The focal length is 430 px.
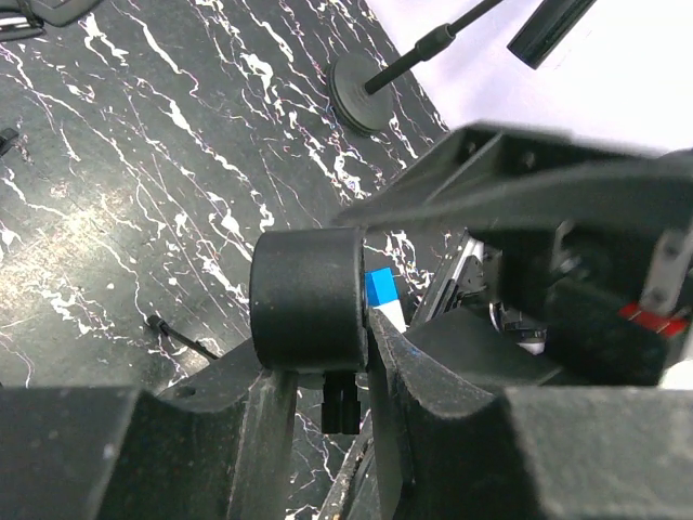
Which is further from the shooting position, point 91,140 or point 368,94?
point 368,94

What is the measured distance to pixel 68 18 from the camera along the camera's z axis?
0.419ft

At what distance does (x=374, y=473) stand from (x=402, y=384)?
44.5 cm

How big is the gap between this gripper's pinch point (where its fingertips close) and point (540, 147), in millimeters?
103

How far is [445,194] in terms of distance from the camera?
16.8 centimetres

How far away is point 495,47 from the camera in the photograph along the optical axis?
608mm

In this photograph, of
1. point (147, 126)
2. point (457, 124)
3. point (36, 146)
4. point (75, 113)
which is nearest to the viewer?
point (36, 146)

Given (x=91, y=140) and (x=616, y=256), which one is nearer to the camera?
(x=616, y=256)

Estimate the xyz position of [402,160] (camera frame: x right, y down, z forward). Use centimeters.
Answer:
(9.1, -14.6, 60.5)

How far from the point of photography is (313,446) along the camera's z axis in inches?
16.70

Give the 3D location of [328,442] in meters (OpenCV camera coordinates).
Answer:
(-0.010, 0.185, 0.437)

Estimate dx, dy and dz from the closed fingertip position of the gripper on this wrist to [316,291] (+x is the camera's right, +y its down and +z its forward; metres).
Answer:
(-0.002, -0.013, -0.076)

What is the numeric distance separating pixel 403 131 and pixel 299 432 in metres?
0.434

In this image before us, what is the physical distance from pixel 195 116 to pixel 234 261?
14.5cm

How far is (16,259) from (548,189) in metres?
0.336

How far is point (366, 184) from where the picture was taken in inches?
21.50

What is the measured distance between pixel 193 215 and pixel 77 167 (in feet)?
0.319

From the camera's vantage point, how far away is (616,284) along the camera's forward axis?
167mm

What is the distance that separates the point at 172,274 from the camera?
0.365 m

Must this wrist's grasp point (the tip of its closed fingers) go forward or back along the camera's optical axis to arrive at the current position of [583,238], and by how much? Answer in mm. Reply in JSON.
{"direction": "forward", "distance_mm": 22}

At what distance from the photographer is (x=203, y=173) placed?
1.316 ft

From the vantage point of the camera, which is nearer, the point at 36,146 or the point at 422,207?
the point at 422,207

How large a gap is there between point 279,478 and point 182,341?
290 mm

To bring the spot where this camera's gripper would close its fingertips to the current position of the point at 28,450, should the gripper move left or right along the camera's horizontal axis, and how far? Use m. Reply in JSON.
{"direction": "left", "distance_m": 0.021}

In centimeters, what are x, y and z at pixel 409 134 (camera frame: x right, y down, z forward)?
(10.6, -19.1, 62.8)

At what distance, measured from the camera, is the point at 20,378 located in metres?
0.285

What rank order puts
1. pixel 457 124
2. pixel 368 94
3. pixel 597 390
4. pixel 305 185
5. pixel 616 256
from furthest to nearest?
pixel 457 124
pixel 368 94
pixel 305 185
pixel 616 256
pixel 597 390
